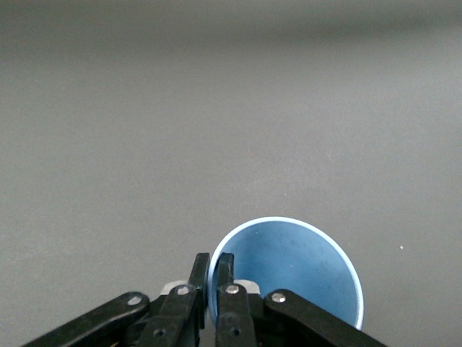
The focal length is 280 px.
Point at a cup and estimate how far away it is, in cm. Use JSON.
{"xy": [291, 264], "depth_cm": 18.2}
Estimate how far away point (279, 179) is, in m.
0.30
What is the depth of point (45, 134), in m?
0.26
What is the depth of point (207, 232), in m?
0.26
